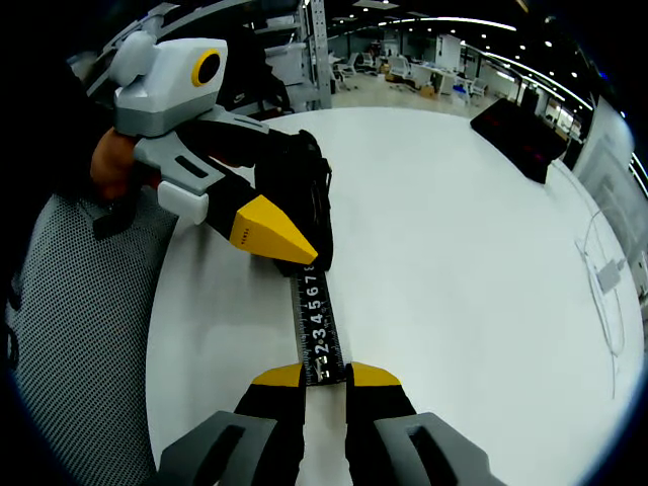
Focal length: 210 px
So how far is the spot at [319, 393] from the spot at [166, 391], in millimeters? 126 mm.
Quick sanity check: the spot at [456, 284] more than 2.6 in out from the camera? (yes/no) Yes.
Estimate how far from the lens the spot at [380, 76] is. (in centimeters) 289.9 cm.
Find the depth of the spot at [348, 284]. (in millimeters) 159 mm.
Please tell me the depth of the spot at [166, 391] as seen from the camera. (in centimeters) 11.1 cm.
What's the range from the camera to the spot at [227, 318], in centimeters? 14.8 cm.
